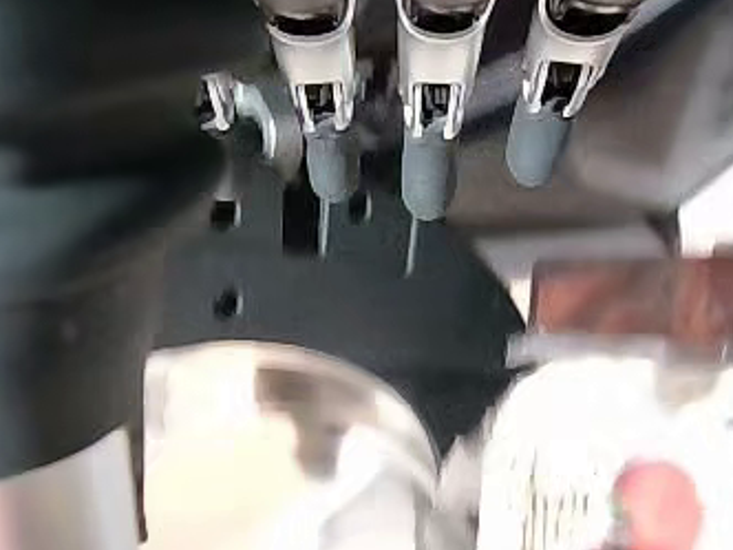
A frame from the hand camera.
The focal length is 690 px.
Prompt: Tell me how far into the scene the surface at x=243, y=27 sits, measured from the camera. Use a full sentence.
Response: The range from the camera to the surface at x=243, y=27 is 2.6in.

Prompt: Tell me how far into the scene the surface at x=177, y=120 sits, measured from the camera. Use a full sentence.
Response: The range from the camera to the surface at x=177, y=120 is 2.5in.

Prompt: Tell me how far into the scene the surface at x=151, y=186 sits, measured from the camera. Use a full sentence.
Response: The range from the camera to the surface at x=151, y=186 is 2.4in.

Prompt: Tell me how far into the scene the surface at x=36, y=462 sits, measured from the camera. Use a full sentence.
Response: The range from the camera to the surface at x=36, y=462 is 2.7in.

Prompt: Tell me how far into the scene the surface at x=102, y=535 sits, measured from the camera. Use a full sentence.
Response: The range from the camera to the surface at x=102, y=535 is 3.1in.

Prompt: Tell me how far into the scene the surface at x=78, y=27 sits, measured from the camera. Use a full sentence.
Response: The range from the camera to the surface at x=78, y=27 is 2.0in.

